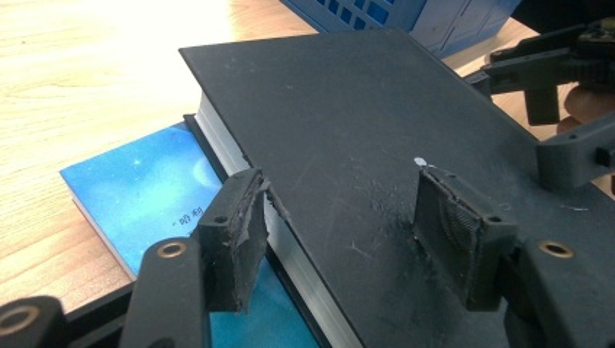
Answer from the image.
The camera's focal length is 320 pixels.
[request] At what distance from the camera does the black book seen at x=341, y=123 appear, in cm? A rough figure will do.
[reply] 13
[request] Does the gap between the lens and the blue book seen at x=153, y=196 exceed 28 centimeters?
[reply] no
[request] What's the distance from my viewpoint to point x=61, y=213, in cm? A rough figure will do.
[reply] 15
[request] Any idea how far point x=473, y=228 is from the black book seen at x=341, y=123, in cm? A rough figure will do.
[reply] 7
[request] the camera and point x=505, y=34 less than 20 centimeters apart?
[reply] no
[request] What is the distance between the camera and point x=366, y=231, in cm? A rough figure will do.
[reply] 9
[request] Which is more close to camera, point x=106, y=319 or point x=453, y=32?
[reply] point x=106, y=319
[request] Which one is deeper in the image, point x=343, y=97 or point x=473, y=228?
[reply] point x=343, y=97
